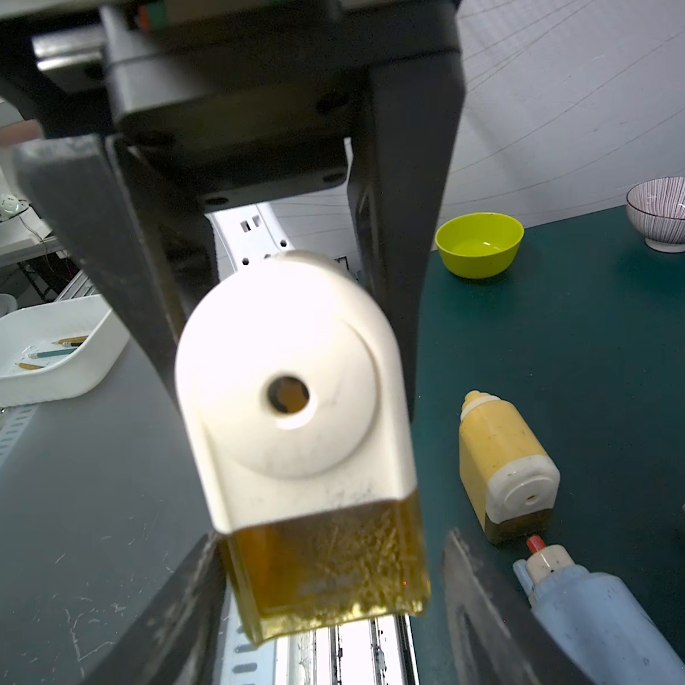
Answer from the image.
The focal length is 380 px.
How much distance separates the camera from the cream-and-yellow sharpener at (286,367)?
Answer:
Approximately 71mm.
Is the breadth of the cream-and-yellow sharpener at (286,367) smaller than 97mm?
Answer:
yes
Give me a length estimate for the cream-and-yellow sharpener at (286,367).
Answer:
77mm or so.
